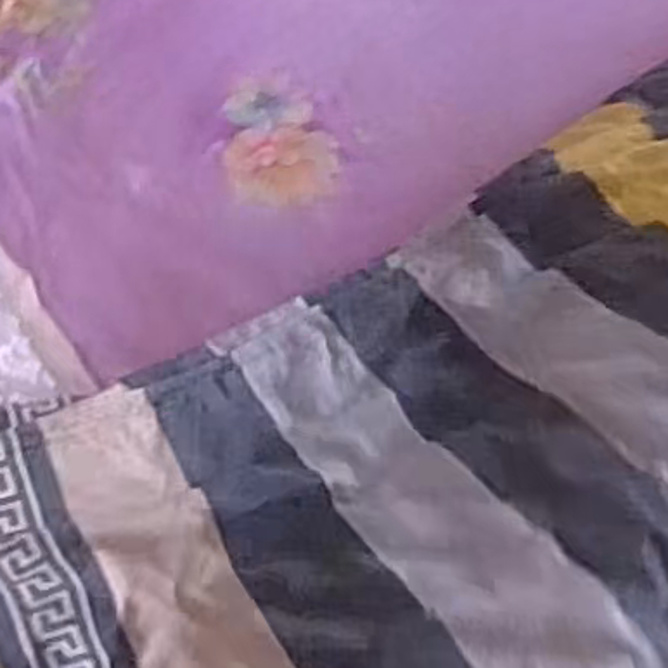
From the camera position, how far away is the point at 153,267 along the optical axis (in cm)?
94.8

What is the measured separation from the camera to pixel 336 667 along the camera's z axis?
623 mm

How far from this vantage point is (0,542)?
2.231 feet

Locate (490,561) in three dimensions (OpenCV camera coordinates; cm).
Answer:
(9.1, 13.3, 65.3)

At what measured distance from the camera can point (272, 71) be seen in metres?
1.067

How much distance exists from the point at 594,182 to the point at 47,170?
0.557 metres

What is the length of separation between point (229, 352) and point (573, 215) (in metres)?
0.307

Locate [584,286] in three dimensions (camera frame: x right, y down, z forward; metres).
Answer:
(0.191, -0.043, 0.801)

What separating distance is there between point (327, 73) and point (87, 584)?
0.616m

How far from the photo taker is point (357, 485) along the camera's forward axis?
0.753 m

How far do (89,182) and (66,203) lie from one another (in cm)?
3.4

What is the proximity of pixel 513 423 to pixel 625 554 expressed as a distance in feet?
0.412

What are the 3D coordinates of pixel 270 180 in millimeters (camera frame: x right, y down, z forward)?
(-66, -160, 996)

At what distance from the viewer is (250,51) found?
42.49 inches

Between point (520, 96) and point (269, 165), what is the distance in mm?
273

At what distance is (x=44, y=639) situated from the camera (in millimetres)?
668

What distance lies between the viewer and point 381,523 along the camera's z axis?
71.4cm

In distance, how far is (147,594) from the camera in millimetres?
715
